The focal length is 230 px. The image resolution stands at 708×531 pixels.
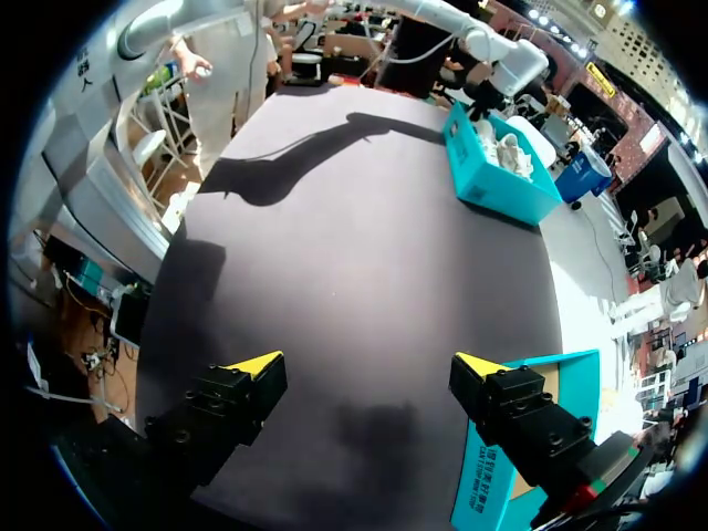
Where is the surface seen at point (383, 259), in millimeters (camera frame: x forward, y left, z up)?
(440, -26, 24)

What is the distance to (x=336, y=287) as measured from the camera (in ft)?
1.31

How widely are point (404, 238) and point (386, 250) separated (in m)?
0.05

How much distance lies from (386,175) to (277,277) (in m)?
0.35

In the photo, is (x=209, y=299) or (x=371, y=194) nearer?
(x=209, y=299)

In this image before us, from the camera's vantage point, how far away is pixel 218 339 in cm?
32.0

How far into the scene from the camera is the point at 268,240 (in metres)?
0.41

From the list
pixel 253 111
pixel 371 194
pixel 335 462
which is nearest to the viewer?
pixel 335 462

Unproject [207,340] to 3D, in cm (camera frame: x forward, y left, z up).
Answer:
(31.3, 27.5, -11.6)

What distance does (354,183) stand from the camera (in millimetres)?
506

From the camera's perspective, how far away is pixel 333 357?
0.35 metres

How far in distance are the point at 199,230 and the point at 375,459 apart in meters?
0.54

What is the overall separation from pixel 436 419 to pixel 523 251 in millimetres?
483

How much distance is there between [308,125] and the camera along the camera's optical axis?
1.887 feet

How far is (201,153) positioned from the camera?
84.6 cm

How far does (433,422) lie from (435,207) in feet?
1.50

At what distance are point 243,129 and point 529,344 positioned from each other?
0.96 meters

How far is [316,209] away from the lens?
1.499 ft

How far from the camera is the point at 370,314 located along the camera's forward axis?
0.39 metres

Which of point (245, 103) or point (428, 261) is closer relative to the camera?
point (428, 261)

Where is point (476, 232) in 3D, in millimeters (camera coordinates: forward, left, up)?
(520, -258, 95)

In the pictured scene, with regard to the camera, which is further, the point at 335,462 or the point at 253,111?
the point at 253,111

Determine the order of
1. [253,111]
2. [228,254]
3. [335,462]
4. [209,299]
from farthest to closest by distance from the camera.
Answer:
[253,111], [228,254], [209,299], [335,462]
